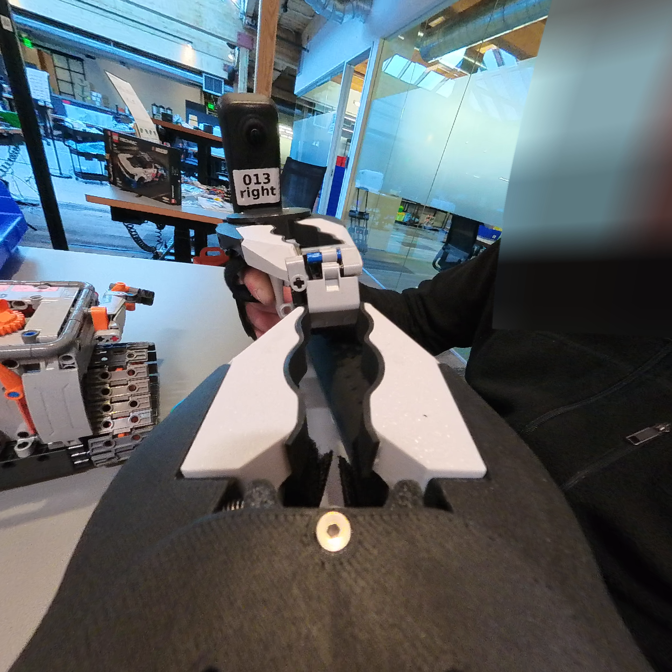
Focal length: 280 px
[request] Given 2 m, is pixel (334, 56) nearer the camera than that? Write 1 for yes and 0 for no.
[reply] 0
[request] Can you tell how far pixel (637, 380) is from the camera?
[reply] Depth: 0.218 m.
